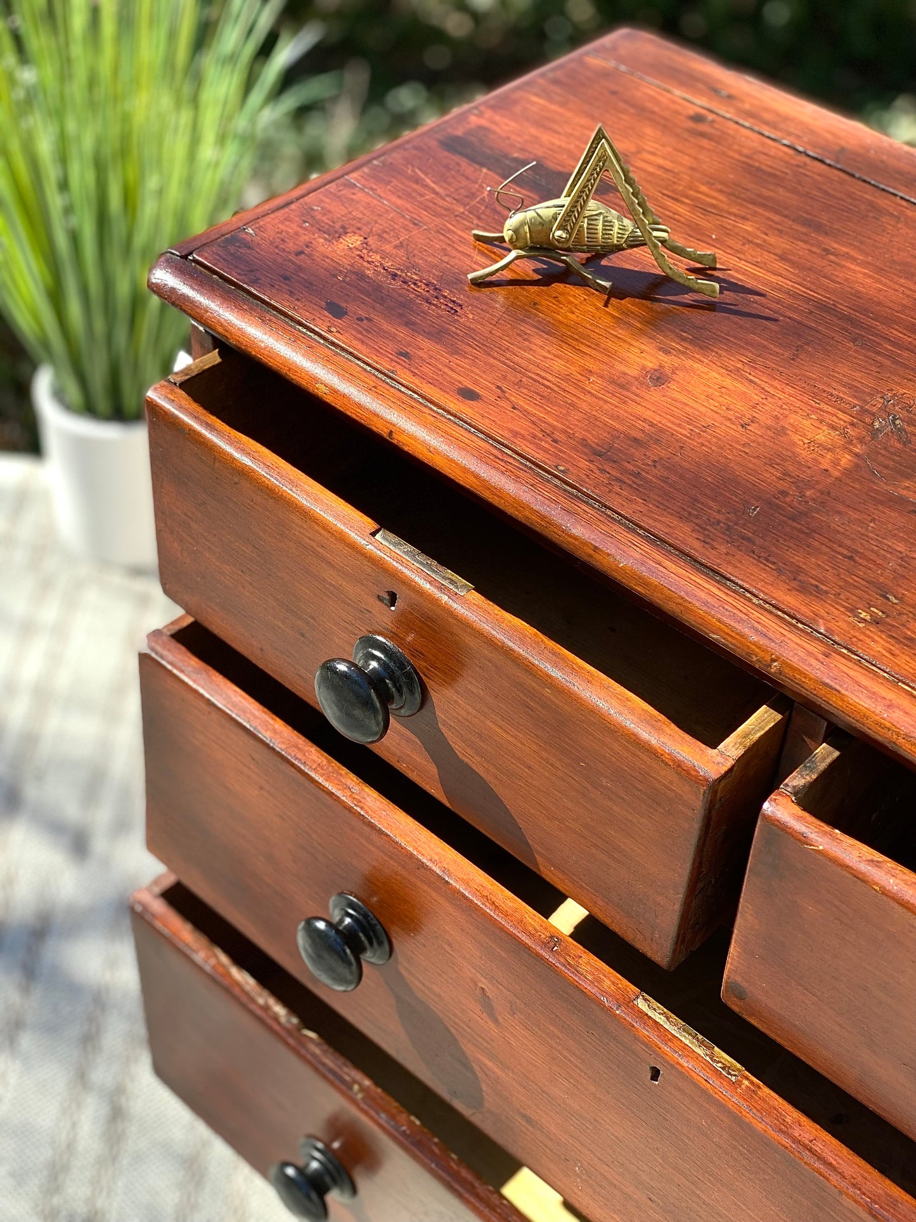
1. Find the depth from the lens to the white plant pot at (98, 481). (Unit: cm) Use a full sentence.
The range from the camera to the white plant pot at (98, 481) is 197.7 cm.
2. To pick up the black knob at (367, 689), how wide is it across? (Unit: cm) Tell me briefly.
In reality, the black knob at (367, 689) is 5.3 cm wide.
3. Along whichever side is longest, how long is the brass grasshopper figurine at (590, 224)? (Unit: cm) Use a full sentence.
Judging from the image, the brass grasshopper figurine at (590, 224) is about 13.0 cm long.
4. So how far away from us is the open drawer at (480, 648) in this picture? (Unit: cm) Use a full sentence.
The open drawer at (480, 648) has a depth from the camera of 109.4 cm.
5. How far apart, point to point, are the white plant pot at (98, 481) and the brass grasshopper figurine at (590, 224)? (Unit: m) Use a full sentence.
The distance separating the white plant pot at (98, 481) and the brass grasshopper figurine at (590, 224) is roughly 0.893 m.
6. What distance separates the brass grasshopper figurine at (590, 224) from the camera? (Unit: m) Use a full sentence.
Relative to the camera, the brass grasshopper figurine at (590, 224) sits at a depth of 1.182 m.
